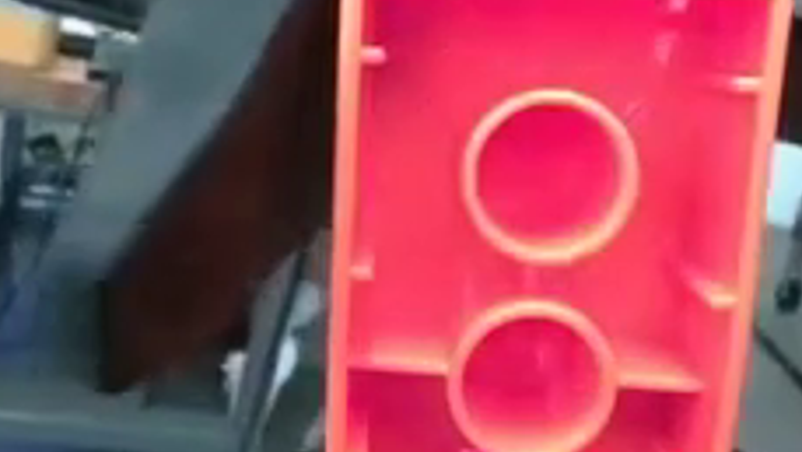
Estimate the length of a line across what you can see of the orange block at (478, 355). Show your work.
Actual size ≈ 3.1 cm
Opposite edges: (332, 344), (744, 376)
Size in the image = √((744 − 332)² + (376 − 344)²) = 413 px
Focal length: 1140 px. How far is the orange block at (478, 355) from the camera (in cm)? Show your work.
Depth = focal length × actual size ÷ size in the image = 1140 × 3.1 ÷ 413 = 8.6 cm
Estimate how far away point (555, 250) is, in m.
0.08
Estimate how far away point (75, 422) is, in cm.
194.8
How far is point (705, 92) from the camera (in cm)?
8.5
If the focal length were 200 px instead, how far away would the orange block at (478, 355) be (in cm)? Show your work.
Depth = focal length × actual size ÷ size in the image = 200 × 3.1 ÷ 413 = 1.5 cm
